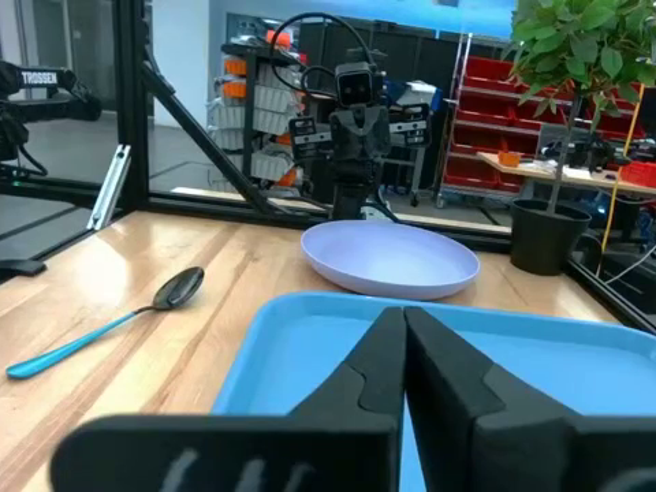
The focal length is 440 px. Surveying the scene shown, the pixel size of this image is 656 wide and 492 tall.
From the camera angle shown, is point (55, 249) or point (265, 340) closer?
point (265, 340)

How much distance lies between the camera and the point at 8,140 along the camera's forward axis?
0.700m

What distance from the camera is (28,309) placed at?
0.423 meters

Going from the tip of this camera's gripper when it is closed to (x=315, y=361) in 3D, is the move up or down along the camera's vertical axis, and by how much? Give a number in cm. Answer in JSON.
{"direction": "down", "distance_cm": 8.1}

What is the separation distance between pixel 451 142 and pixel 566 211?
311.7 cm

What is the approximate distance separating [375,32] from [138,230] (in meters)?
3.450

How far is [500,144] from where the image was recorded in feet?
11.710

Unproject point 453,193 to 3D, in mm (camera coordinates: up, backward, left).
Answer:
(462, -3828, -1102)

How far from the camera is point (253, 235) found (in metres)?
0.675

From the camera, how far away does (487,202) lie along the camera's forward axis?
381.5 centimetres

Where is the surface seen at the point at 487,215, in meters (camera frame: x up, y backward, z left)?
(0.254, -3.579, -1.318)

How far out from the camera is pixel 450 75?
3.591 m

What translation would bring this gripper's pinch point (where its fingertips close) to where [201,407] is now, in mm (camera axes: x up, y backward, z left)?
(-97, -214, 108)

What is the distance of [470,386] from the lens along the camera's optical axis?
0.064 m

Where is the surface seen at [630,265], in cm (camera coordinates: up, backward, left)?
(-11.5, -246.3, -177.2)

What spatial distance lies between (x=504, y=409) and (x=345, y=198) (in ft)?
2.170

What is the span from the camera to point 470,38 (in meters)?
3.531

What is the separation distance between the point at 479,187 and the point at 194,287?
3562 millimetres

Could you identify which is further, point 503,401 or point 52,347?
point 52,347

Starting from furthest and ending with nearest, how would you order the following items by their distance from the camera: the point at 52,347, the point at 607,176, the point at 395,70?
1. the point at 395,70
2. the point at 607,176
3. the point at 52,347

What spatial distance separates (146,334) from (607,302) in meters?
0.544

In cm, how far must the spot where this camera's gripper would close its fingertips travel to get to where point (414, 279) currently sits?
47.7

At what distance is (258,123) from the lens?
8.348 feet

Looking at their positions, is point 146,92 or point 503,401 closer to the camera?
point 503,401

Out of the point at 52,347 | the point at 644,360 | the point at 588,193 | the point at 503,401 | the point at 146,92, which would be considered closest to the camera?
the point at 503,401

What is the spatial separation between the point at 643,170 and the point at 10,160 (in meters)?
2.527

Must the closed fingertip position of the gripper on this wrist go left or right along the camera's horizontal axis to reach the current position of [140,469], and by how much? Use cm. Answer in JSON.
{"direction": "left", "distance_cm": 3.3}
